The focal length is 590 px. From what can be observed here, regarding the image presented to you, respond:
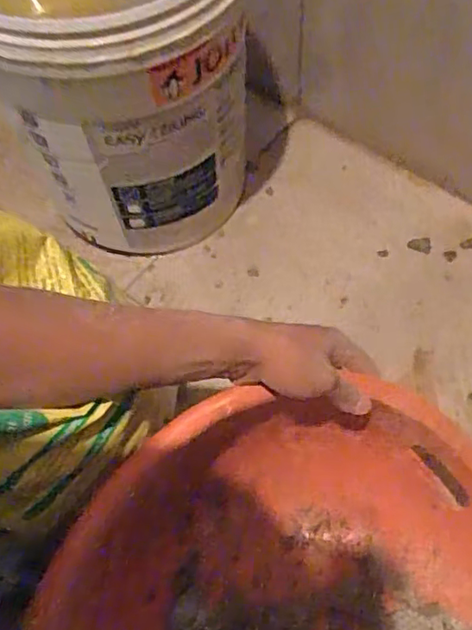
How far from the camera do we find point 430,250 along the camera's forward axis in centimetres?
78.1

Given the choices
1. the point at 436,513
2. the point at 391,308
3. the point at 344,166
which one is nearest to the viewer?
the point at 436,513

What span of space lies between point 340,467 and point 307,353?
0.630 feet

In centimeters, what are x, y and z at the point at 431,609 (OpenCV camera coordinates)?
(18.7, 28.2, 53.4)

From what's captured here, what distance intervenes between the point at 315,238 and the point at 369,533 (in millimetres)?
386

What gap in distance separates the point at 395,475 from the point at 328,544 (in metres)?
0.099

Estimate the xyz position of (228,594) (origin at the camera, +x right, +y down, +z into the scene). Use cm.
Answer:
(-0.7, 27.7, 56.5)

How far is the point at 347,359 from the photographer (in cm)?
49.7

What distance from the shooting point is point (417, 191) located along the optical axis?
2.700ft

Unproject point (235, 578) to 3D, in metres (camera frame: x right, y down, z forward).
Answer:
(0.000, 0.264, 0.572)

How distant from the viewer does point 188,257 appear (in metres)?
0.791

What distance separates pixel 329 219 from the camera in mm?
799

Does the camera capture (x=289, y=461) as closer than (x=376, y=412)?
No

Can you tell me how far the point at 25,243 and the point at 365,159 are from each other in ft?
1.707

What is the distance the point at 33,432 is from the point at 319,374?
0.698 feet

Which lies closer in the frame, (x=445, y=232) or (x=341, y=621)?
(x=341, y=621)

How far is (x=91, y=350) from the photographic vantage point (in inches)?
17.03

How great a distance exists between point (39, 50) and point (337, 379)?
35.4 cm

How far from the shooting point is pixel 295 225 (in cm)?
79.9

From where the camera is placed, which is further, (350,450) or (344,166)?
(344,166)

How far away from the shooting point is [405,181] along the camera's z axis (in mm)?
831

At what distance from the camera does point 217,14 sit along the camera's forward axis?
52.1 cm

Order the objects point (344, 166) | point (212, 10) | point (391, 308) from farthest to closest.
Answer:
point (344, 166), point (391, 308), point (212, 10)
